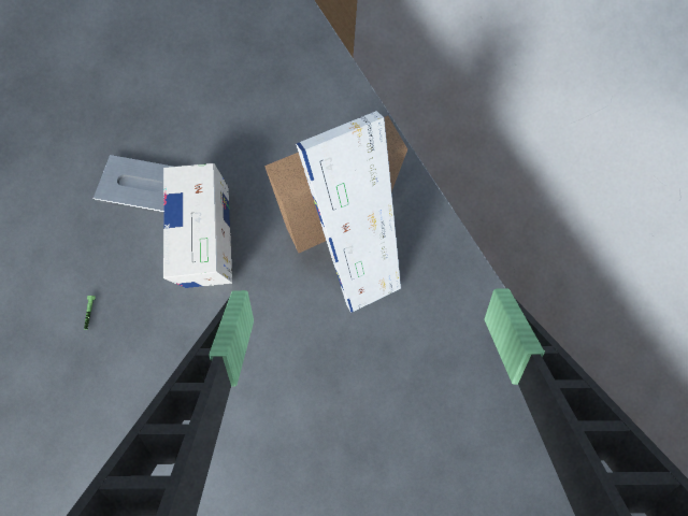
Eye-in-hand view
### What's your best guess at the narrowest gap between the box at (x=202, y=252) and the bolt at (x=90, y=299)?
about 0.09 metres

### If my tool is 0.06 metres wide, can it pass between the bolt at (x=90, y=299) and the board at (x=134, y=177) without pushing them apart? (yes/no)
yes

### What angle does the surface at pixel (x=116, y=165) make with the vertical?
about 90 degrees

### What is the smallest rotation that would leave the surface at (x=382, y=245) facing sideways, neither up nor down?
about 28 degrees

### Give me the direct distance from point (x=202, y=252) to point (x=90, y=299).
about 0.13 metres

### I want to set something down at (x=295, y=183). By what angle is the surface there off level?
about 0 degrees

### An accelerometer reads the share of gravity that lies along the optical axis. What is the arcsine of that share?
about 75 degrees

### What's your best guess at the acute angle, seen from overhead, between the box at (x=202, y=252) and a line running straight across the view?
about 83 degrees

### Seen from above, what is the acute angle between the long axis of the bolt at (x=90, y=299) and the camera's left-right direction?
about 90 degrees

